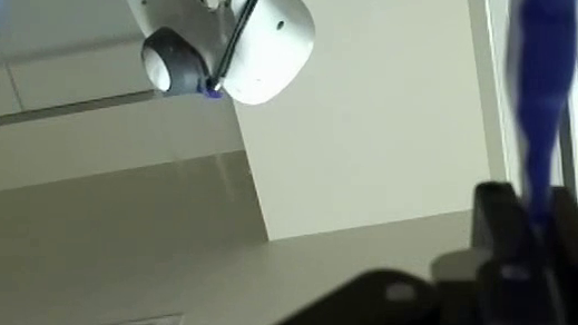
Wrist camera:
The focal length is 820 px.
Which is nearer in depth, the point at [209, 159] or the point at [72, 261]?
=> the point at [72, 261]
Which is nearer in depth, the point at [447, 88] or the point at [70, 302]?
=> the point at [447, 88]
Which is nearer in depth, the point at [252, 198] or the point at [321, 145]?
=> the point at [321, 145]
